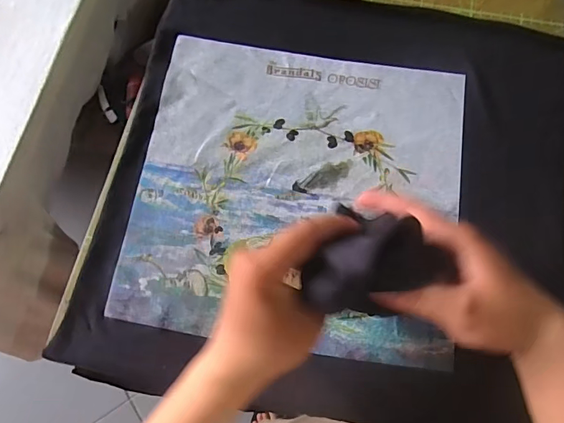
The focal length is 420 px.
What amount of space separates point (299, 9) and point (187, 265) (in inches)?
11.37

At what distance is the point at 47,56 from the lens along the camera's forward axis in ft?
1.43

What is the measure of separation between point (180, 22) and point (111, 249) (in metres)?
0.24

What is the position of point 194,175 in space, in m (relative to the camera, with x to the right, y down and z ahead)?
(-0.077, -0.030, 0.382)

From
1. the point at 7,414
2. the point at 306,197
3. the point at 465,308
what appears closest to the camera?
the point at 465,308

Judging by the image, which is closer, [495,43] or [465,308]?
[465,308]

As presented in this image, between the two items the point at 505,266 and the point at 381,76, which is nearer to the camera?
the point at 505,266

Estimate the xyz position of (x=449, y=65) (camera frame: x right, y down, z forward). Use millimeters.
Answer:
(163, -141, 411)

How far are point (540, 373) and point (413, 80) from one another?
28.4cm

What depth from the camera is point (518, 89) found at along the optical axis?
0.39 m

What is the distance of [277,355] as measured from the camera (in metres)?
0.24

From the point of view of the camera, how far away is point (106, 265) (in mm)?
353

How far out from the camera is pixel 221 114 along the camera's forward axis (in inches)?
15.95

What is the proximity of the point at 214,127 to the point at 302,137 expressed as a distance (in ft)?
0.27

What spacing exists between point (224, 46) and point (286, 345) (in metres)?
0.32

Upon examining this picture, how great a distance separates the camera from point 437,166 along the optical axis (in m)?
0.37

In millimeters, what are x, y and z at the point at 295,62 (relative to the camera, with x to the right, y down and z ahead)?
(14, -144, 423)

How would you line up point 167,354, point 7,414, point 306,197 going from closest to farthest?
1. point 167,354
2. point 306,197
3. point 7,414

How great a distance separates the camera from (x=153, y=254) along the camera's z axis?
35.6 cm

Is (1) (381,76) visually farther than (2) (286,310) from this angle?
Yes

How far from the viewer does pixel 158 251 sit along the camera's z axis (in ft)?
1.17

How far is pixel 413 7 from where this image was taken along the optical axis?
44.0 cm

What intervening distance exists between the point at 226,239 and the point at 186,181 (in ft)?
0.21
